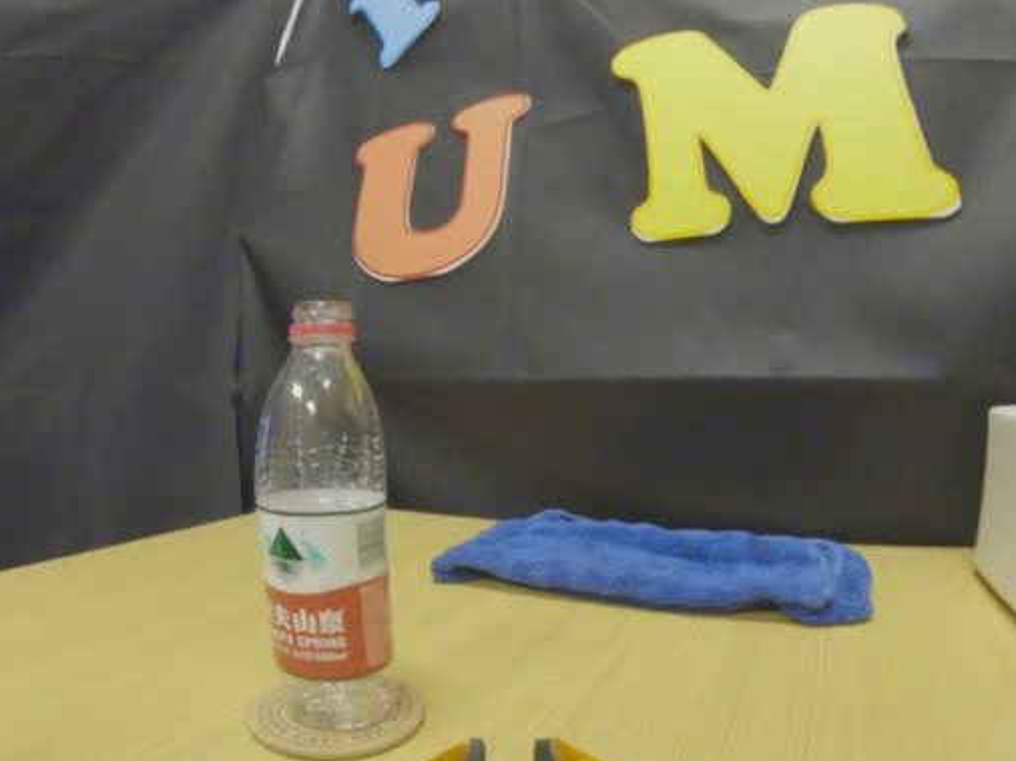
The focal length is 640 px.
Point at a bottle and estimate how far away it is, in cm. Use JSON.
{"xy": [320, 450], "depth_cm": 25.6}
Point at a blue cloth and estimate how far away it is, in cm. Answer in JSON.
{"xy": [649, 565], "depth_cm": 52.0}
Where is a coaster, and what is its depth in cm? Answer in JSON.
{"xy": [284, 735], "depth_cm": 26.8}
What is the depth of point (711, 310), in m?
0.648
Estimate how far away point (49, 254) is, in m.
0.813
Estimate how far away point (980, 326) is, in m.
0.477
